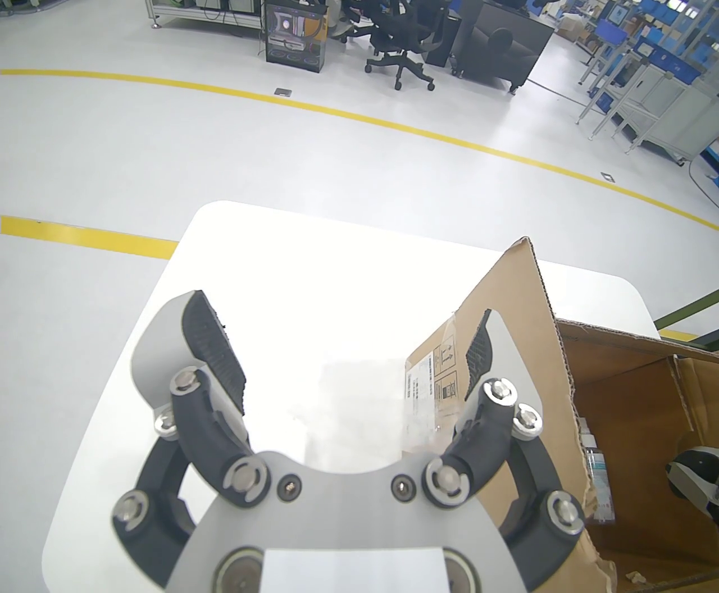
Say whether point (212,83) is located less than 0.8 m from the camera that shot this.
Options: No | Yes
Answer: No
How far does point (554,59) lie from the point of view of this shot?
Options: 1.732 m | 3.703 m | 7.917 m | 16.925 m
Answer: 3.703 m
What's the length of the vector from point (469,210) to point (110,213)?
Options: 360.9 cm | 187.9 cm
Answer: 187.9 cm
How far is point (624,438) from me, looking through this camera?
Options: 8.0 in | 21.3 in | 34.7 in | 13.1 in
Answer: 13.1 in
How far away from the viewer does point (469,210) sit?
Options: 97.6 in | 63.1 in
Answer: 63.1 in
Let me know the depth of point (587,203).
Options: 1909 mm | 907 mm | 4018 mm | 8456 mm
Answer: 1909 mm
